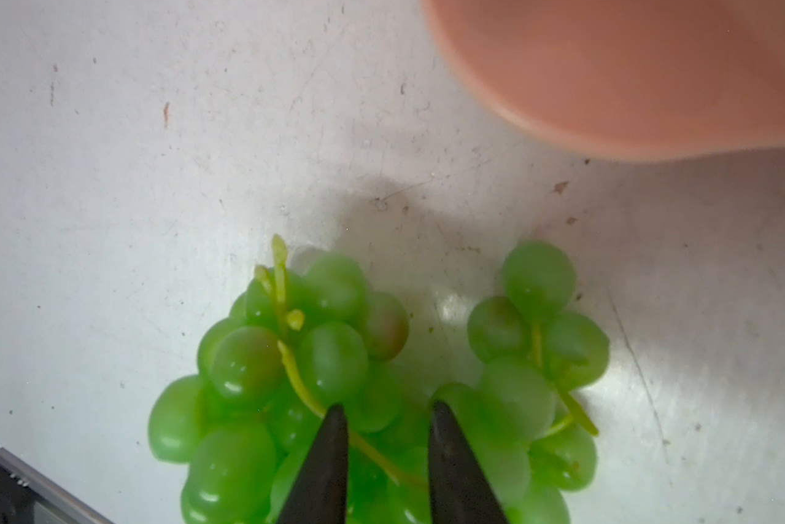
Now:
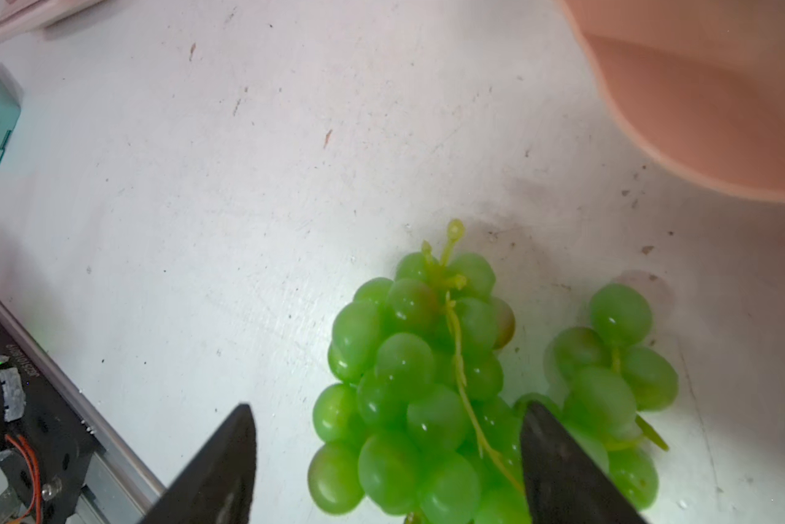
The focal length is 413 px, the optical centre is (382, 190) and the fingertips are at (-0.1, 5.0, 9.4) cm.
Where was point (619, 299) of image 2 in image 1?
[533, 264]
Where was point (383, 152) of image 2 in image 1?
[234, 120]
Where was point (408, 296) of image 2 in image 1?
[237, 359]
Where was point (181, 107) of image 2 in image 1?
out of view
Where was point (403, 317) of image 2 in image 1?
[235, 388]
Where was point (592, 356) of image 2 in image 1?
[510, 336]
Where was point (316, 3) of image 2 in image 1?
out of view
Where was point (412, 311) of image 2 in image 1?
[245, 377]
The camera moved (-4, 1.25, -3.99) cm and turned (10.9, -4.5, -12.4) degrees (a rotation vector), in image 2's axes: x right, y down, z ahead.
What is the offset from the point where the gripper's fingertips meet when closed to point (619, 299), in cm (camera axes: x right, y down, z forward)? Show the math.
Same point in image 1: (533, 264)
Lens distortion: small
Corrected for the turn = (533, 264) rotated by (-10.9, 4.5, 12.4) degrees = (551, 391)
Shift in y = 391 - 299 = 92 px
Pixels from centre = 391 - 190 = 201 px
Depth = (focal length · move down - pixels from centre · move ahead) / shift = (413 · 1.25 - 201 · (-3.99)) / 92 = (516.25 - (-801.99)) / 92 = 1318.24 / 92 = 14.3 cm
Right of the camera ≈ 8.3 cm
Down from the camera ≈ 3.5 cm
Offset = (right, down, depth) - fingertips = (8.3, 3.5, 14.3) - (-0.1, 5.0, 9.4) = (8.4, -1.5, 4.9) cm
Would closing now pinch that exact spot? no
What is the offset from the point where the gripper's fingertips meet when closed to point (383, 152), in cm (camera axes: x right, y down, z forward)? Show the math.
Same point in image 1: (234, 120)
Lens distortion: small
Corrected for the turn = (234, 120) rotated by (-10.9, 4.5, 12.4) degrees = (281, 174)
Shift in x = 281 - 383 = -102 px
Pixels from centre = 281 - 382 = -101 px
Depth = (focal length · move right - pixels from centre · move ahead) / shift = (413 · (-4) - (-101) · (-3.99)) / (-102) = (-1652 - 402.99) / (-102) = -2054.99 / (-102) = 20.1 cm
Right of the camera ≈ 0.1 cm
Down from the camera ≈ -1.7 cm
Offset = (right, down, depth) - fingertips = (0.1, -1.7, 20.1) - (-0.1, 5.0, 9.4) = (0.2, -6.7, 10.7) cm
Would closing now pinch that exact spot? no
